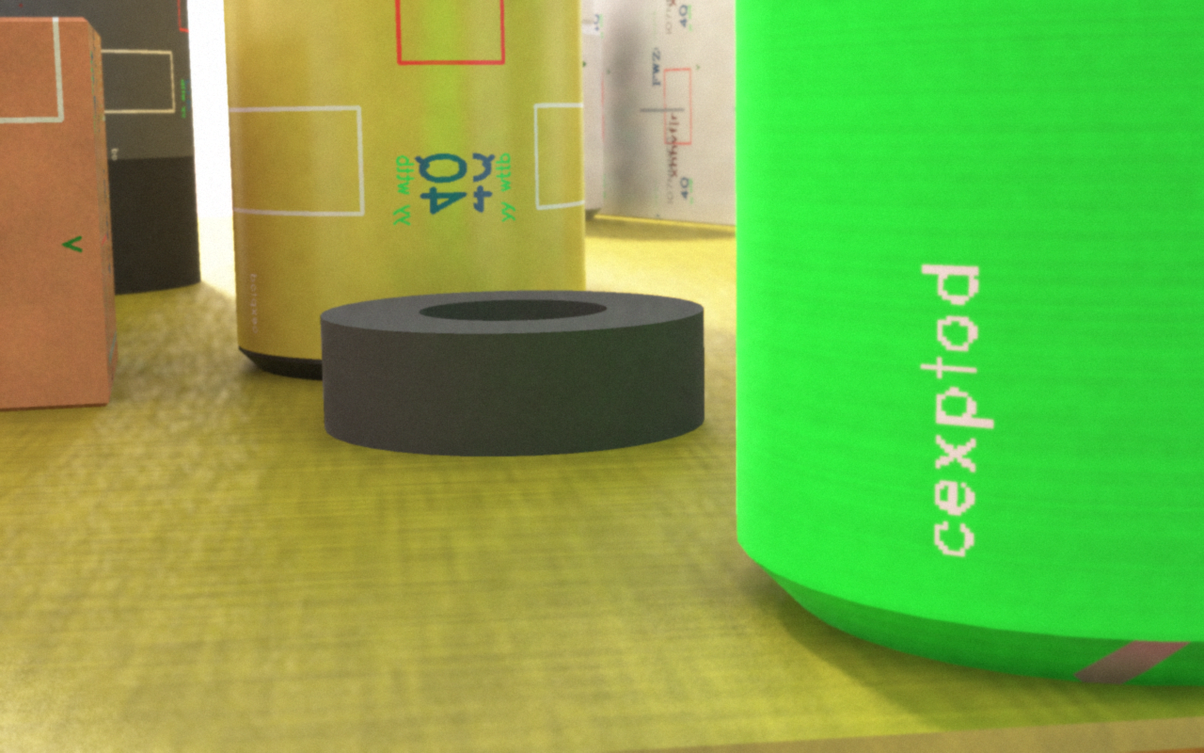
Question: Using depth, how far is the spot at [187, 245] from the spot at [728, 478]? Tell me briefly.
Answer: I get 33.5 cm.

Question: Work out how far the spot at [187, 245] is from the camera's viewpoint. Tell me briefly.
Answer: It's 54.9 cm away.

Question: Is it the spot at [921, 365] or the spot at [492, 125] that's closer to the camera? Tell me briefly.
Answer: The spot at [921, 365] is in front.

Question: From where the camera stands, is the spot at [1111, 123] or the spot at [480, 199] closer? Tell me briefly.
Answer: The spot at [1111, 123], by the look of it.

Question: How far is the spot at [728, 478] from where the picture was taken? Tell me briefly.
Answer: Looks like 25.3 cm.

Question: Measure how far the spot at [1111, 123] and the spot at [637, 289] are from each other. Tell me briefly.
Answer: Straight line: 37.4 cm.

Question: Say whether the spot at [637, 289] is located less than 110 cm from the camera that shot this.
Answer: yes

